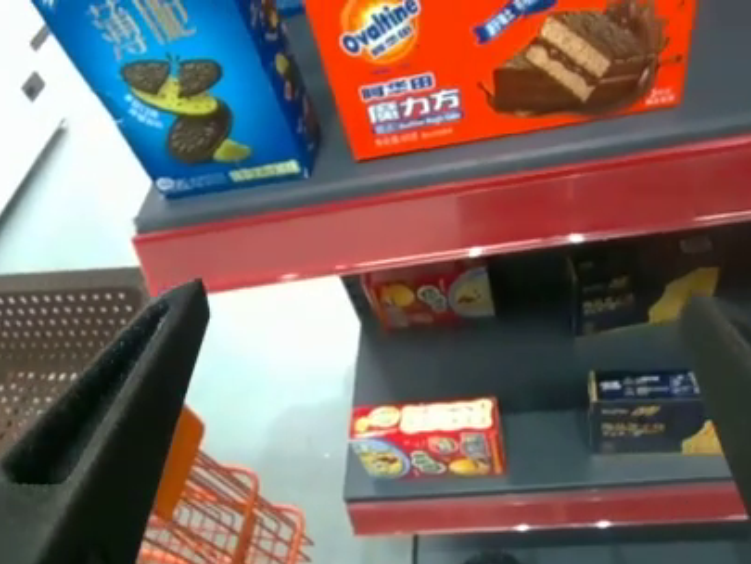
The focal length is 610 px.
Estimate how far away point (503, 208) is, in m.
0.315
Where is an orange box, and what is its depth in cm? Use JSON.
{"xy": [455, 71], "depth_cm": 29.5}
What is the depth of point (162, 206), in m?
0.368
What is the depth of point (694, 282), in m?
0.708
